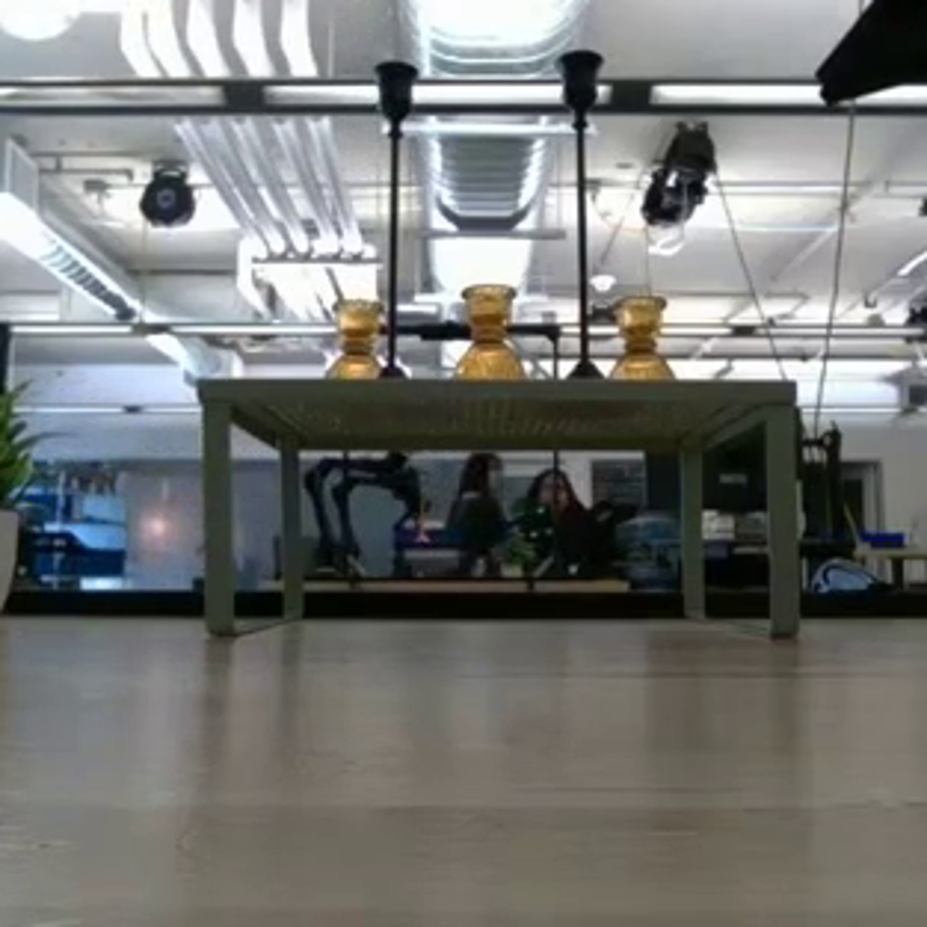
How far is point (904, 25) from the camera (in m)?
0.514
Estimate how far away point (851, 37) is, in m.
0.531
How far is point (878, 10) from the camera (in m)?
0.523
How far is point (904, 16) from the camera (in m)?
0.517
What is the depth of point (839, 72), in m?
0.536
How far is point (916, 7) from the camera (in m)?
0.515
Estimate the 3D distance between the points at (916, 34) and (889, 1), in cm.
2.7
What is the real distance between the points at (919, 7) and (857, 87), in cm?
5.2
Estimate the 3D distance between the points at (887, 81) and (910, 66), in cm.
1.4
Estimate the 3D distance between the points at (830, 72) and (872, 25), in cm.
3.0
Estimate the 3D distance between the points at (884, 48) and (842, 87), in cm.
3.9
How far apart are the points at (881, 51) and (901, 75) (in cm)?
3.6
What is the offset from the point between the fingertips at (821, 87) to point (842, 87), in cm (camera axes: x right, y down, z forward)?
1.4, -0.2, 0.4
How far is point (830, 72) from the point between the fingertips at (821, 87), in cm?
1.6
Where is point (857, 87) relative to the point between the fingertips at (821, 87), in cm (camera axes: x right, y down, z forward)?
2.1, 0.0, 0.1
